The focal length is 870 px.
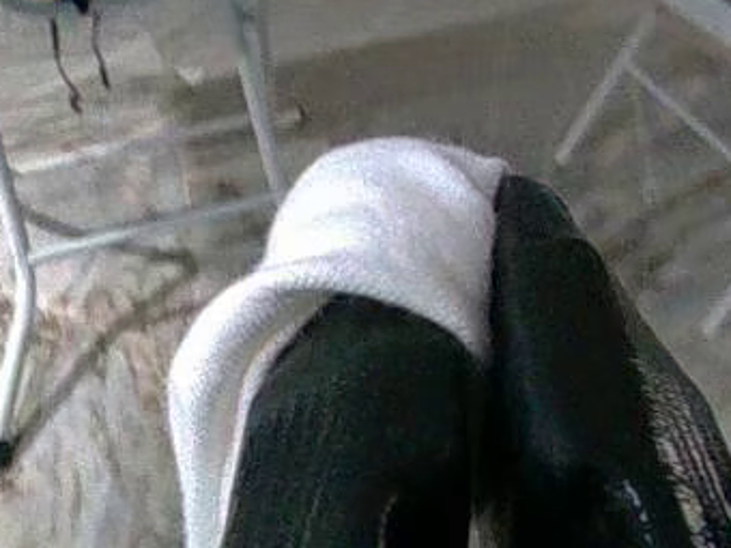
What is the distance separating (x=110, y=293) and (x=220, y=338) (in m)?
1.189

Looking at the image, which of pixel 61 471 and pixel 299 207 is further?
pixel 61 471

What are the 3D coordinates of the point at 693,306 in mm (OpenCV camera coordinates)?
(408, 39, 1088)

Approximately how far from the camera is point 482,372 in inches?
2.67

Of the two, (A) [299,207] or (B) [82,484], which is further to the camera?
(B) [82,484]

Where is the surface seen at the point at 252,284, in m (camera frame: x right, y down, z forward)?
(-0.009, 0.001, 0.074)

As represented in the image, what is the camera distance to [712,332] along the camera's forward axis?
3.468ft

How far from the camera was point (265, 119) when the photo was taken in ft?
3.574

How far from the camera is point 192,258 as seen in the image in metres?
1.254

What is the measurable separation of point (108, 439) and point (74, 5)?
0.508m

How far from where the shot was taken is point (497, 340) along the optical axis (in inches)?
2.72

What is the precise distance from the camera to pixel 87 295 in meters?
1.216

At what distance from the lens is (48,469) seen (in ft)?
3.276

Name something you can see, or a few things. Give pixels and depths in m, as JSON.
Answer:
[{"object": "white cloth", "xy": [370, 218], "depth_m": 0.078}]

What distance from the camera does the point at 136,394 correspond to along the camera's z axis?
1.069 m

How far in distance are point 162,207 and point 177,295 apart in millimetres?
212
